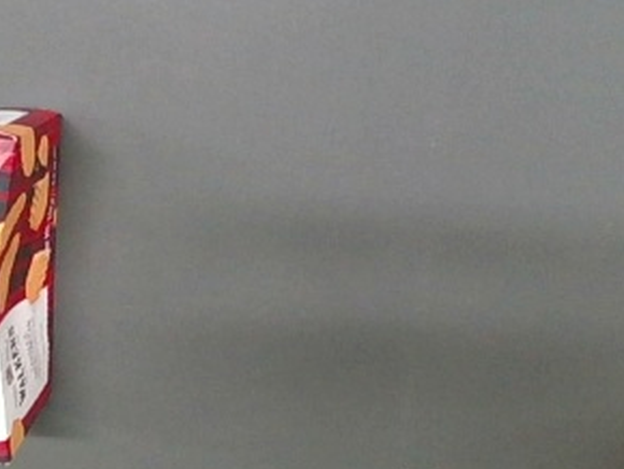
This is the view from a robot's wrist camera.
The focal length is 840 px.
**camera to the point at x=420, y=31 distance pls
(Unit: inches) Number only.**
21

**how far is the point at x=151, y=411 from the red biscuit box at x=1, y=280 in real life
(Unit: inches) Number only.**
7

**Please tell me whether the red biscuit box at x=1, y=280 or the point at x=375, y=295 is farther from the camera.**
point at x=375, y=295

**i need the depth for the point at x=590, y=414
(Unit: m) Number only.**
0.61

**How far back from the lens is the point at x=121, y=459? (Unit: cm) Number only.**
58

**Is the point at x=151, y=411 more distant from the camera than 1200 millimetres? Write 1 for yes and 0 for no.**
0

